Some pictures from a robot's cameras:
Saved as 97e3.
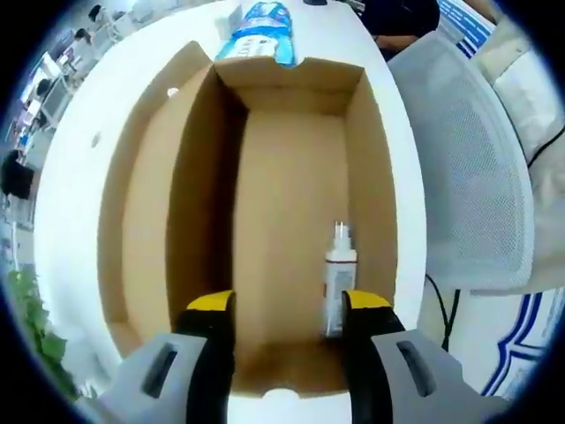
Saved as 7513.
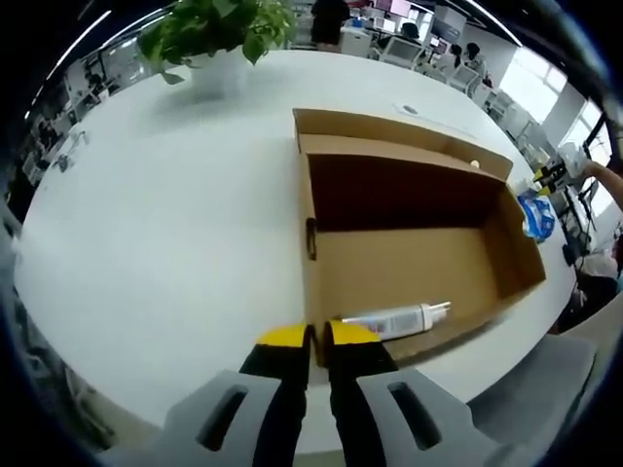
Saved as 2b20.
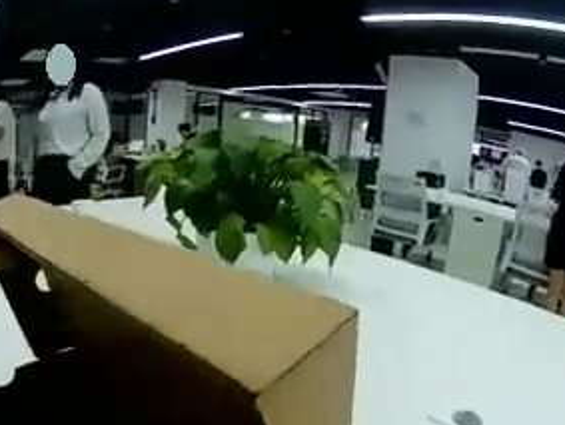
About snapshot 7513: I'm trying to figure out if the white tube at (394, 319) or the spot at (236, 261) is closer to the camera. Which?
the white tube at (394, 319)
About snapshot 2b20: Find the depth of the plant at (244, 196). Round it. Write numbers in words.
sixty-five centimetres
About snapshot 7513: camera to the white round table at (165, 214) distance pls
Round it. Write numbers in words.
twenty-one centimetres
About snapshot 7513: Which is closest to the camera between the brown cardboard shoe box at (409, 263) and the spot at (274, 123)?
the brown cardboard shoe box at (409, 263)
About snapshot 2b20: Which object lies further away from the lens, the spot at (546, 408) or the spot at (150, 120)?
the spot at (150, 120)
